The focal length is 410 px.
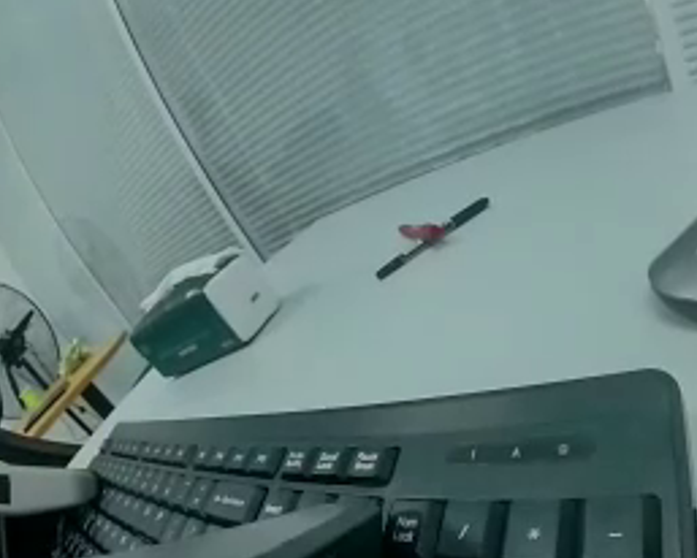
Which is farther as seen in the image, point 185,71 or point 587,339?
point 185,71

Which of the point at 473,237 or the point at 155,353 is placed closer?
the point at 473,237

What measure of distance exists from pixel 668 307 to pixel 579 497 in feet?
0.35

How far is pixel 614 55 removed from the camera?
51.0 centimetres

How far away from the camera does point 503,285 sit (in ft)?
0.80

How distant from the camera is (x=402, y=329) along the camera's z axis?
275 millimetres

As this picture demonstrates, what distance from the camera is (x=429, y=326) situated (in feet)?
0.84

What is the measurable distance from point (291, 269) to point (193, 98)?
0.62 metres

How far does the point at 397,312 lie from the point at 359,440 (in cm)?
17.2

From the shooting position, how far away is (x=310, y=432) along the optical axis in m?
0.15

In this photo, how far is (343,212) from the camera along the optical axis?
0.88 metres

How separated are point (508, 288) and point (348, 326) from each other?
140mm

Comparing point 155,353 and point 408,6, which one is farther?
point 408,6

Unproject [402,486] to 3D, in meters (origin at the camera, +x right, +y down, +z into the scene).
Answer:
(0.013, 0.062, 0.116)

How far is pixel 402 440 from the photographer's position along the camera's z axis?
127 millimetres

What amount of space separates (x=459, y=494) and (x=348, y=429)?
0.05 metres

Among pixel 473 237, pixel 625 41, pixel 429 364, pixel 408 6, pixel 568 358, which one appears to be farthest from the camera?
pixel 408 6

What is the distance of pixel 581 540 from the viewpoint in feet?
0.25

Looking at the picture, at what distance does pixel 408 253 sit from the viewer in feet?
1.27

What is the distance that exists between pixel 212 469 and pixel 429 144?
716mm

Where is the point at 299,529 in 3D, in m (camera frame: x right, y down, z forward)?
(-0.015, 0.058, 0.093)

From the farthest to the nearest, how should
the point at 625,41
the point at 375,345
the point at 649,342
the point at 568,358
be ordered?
the point at 625,41, the point at 375,345, the point at 568,358, the point at 649,342

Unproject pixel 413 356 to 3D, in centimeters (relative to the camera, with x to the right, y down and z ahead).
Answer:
(3.6, 4.5, 23.7)
